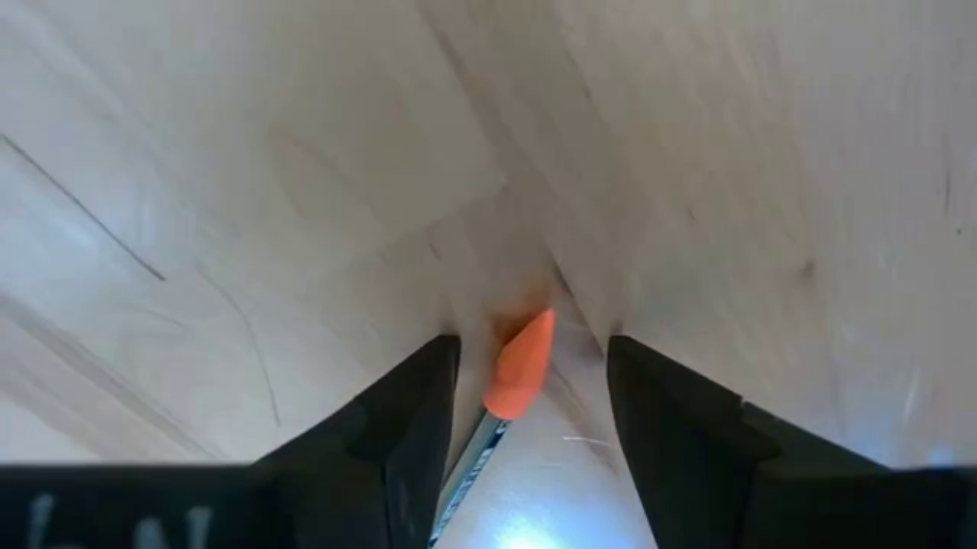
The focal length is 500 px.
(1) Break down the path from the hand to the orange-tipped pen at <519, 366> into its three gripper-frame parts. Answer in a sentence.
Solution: It's 0.3 centimetres to the left, 0.1 centimetres down and 0.2 centimetres back.
